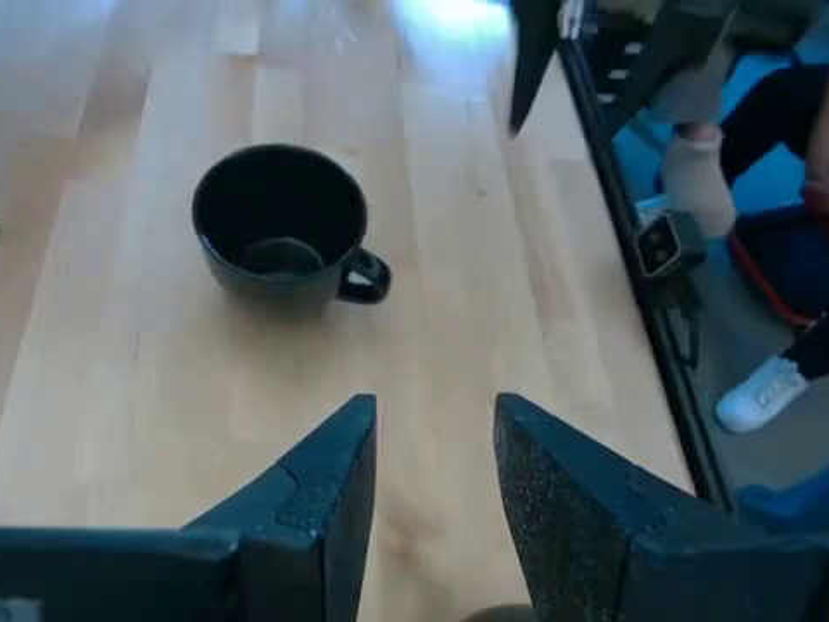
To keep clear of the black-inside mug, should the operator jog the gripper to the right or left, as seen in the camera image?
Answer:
right
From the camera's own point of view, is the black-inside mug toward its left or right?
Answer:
left
